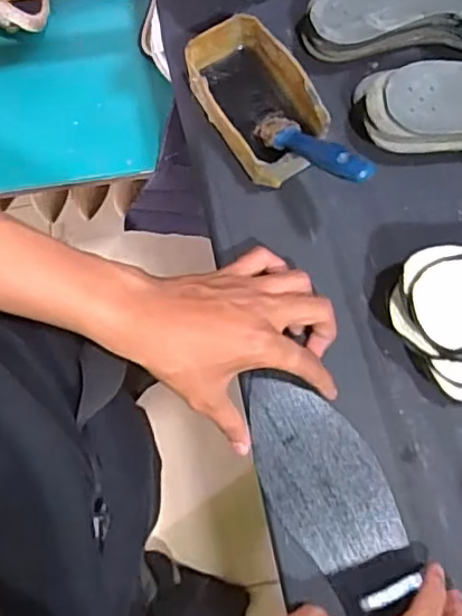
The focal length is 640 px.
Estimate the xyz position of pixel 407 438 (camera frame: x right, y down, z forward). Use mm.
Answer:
(129, 89, 511)

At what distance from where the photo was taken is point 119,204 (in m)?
1.126

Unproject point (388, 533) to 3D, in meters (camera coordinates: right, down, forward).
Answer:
(0.108, 0.146, 0.494)

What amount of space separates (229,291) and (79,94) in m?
0.490

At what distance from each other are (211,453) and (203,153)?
2.894 ft

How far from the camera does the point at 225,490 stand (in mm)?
1355

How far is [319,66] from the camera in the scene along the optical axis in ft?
1.769

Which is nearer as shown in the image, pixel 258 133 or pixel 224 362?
pixel 224 362

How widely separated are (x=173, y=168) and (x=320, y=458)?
434mm

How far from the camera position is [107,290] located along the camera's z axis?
1.431ft

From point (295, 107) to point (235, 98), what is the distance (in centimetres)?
24.7

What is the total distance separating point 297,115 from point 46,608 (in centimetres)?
36.1

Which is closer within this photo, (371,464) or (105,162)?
(371,464)

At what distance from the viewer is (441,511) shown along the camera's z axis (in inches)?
19.94

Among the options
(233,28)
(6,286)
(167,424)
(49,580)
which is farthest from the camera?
(167,424)

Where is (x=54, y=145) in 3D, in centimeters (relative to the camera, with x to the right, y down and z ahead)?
(-23.4, -21.4, 81.0)

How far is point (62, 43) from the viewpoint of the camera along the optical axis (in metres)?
0.818

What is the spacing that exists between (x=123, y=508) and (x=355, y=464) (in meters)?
0.166

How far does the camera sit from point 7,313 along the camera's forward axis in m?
0.436

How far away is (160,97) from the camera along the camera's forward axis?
80.2cm

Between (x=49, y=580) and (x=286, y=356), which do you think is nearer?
(x=49, y=580)

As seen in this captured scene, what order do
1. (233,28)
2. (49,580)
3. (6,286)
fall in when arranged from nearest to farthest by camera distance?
(49,580) < (6,286) < (233,28)

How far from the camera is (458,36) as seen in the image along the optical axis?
1.684 feet
